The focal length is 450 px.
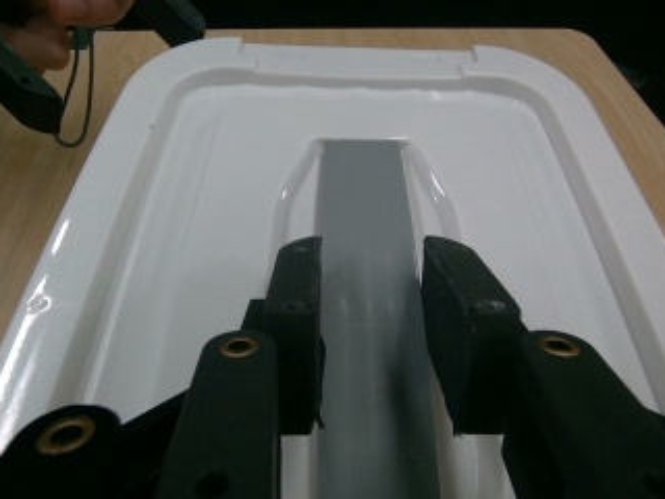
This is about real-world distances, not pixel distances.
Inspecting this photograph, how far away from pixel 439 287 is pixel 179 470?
0.190 ft

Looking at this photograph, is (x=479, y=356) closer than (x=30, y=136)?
Yes

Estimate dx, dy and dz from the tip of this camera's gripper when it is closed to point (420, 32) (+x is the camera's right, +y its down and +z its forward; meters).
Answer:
(0.083, -0.233, 0.357)

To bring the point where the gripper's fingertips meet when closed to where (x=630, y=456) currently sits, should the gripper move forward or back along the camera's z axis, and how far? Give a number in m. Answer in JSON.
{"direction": "back", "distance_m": 0.063}

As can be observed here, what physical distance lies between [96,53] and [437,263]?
45.4 cm

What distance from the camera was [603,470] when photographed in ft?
0.157

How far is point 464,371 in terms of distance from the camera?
0.077m

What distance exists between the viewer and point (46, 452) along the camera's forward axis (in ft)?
0.176

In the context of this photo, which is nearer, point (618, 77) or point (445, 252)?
point (445, 252)

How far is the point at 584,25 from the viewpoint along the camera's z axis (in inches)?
44.05

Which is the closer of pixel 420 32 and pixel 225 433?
pixel 225 433

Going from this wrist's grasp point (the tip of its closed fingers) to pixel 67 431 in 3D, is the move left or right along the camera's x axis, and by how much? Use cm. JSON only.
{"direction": "left", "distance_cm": 4.4}

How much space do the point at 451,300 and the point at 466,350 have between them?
0.010m

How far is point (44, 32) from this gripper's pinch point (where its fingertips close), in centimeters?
22.7

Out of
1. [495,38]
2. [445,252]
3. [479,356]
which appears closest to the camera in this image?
[479,356]

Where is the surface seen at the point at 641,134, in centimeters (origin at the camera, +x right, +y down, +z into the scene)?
(26.4, -9.9, 38.1)

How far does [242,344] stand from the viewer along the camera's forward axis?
72mm

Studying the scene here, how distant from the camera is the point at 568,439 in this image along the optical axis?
0.053m

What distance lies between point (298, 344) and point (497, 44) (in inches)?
18.90

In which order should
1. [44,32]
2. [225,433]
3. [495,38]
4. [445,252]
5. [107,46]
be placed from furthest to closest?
1. [495,38]
2. [107,46]
3. [44,32]
4. [445,252]
5. [225,433]

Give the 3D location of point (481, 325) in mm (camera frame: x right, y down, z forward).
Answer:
(24, 12, 73)

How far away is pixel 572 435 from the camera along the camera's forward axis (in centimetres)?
5.3

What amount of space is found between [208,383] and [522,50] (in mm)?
497

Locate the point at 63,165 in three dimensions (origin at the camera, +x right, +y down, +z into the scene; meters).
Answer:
(-0.201, -0.063, 0.336)

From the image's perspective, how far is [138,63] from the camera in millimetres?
419

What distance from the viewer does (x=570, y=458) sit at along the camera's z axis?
0.053 meters

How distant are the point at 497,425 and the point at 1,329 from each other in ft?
0.925
